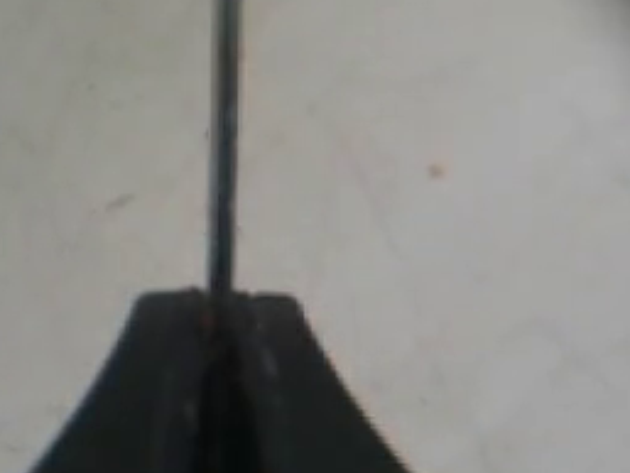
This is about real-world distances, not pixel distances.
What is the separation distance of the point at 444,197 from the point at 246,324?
0.102 metres

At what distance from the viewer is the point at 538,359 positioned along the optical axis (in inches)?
8.33

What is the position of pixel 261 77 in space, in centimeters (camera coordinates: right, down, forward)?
(-0.9, -2.6, 20.0)

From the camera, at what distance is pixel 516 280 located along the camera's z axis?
209mm

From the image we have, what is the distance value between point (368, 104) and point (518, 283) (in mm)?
39

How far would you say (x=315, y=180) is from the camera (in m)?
0.203

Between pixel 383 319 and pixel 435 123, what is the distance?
0.111 feet

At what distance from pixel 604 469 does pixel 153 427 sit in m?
0.140

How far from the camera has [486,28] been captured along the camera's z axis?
203 mm

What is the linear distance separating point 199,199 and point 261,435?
11.4 cm

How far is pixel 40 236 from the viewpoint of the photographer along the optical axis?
0.654 ft

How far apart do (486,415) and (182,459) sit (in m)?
0.131

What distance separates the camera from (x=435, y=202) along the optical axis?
20.6 cm

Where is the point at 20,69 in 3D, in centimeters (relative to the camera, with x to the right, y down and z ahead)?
(-4.9, -2.7, 19.5)

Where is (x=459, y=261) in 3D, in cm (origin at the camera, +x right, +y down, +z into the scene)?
(2.4, 0.4, 20.8)

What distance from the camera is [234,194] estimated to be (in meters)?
0.204

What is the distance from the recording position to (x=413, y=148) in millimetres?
205

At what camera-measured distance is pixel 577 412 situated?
213 millimetres
